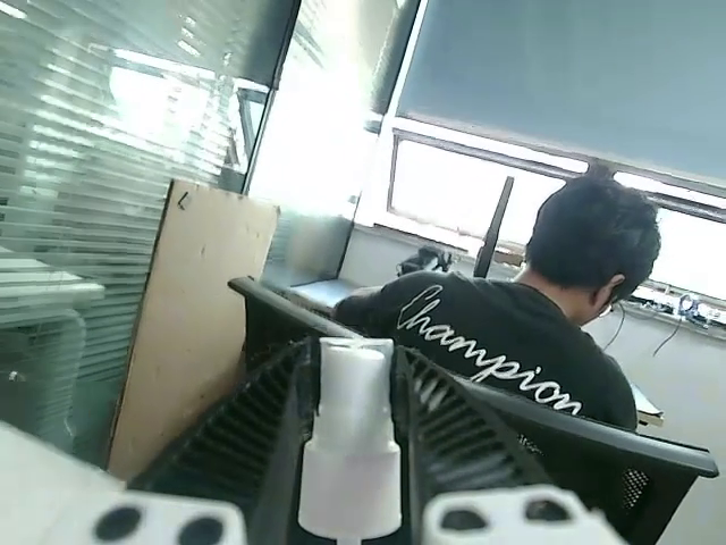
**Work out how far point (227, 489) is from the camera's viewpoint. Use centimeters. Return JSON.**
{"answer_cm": 8.4}

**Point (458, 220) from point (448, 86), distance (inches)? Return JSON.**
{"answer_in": 21.1}

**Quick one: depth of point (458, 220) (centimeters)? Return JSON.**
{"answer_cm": 211.6}

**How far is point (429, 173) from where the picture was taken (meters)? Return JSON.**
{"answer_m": 2.136}

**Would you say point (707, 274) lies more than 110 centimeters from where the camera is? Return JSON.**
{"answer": true}

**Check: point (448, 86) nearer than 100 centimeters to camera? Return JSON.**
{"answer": false}

